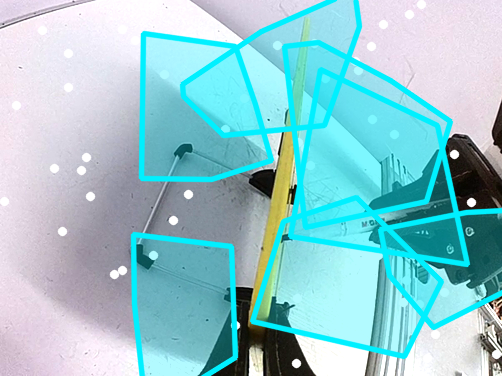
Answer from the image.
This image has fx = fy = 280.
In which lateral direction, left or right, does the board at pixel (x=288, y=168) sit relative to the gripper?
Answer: right
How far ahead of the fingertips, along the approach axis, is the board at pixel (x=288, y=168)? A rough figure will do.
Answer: 39 millimetres
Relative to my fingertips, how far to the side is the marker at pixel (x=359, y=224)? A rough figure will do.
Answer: right: 54 millimetres
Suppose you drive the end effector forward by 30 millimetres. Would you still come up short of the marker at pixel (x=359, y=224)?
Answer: yes
